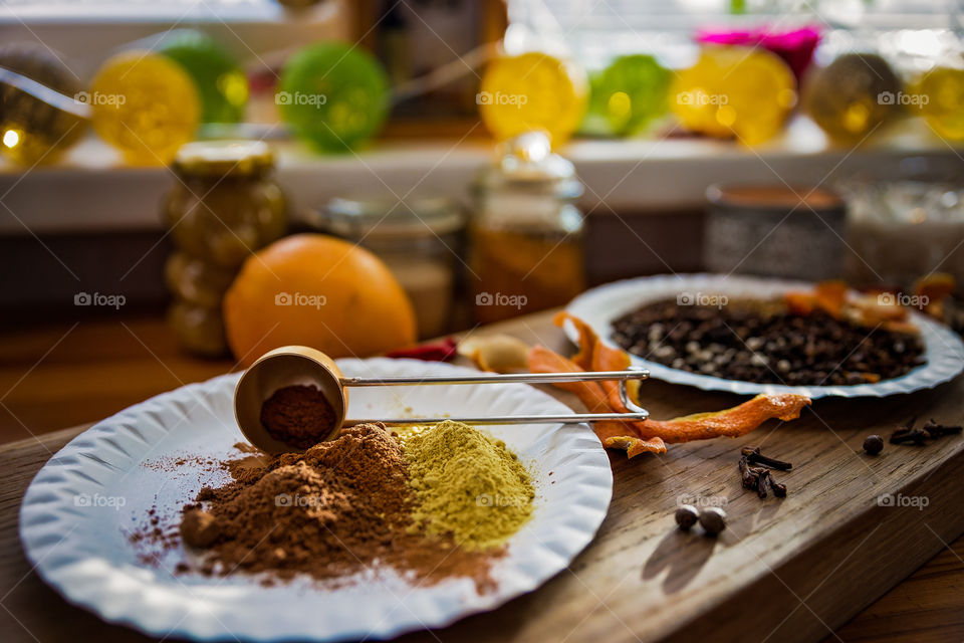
The orange appears at a camera distance of 517 mm.
By my estimate, the pile of yellow-green spice powder at (467, 485) is 374 mm from the camera.
The distance of the glass jar at (216, 231) from the dark seed pile on plate at (766, 345) is about 264 mm.
Depth comparison of the pile of brown spice powder at (324, 517) and the spot at pixel (558, 245): the farther is the spot at pixel (558, 245).
The z-distance from the camera to the curled orange peel at (649, 427) is 422 mm.
The distance between the camera and the glass jar at (216, 231) comes out to 574 mm.
Of the dark seed pile on plate at (766, 345) and the spot at pixel (226, 118), the shallower in depth is the dark seed pile on plate at (766, 345).
The Euclidean distance from the orange at (316, 300) to the pile of yellow-green spice powder at (467, 485) measures 169 mm.
